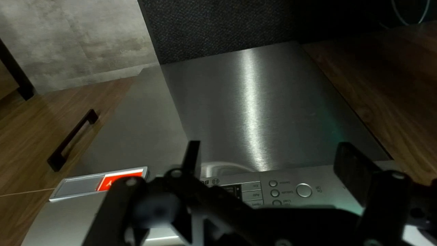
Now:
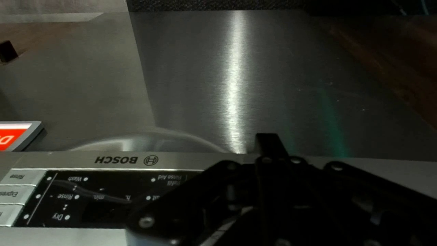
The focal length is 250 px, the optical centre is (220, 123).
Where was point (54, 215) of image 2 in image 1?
hidden
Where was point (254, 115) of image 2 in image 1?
[266, 145]
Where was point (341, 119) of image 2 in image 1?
[319, 140]
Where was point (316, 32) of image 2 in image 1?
[307, 65]
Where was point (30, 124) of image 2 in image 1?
[142, 169]
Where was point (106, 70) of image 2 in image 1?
[166, 124]
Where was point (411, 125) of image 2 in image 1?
[362, 139]
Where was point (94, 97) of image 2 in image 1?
[167, 146]
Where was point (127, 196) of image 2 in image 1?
hidden
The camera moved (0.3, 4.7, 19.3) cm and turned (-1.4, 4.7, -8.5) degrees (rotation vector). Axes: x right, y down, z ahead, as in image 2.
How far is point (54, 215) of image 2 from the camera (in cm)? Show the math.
Same point in image 1: hidden, so can't triangulate
Depth ≈ 16.7 cm
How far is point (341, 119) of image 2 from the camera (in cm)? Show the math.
Same point in image 1: (319, 140)
Lens distortion: small
Corrected for the turn = (319, 140) rotated by (1.4, -4.7, 8.5) degrees = (293, 146)
Disparity in x = 293 - 341 = -48 px
Pixels from centre = 293 - 220 = 73 px
Depth = (focal length * move right - pixels from centre * move ahead) / disparity = (250 * 0.3 - 73 * 19.3) / (-48) = (75 - 1408.9) / (-48) = -1333.9 / (-48) = 27.8 cm
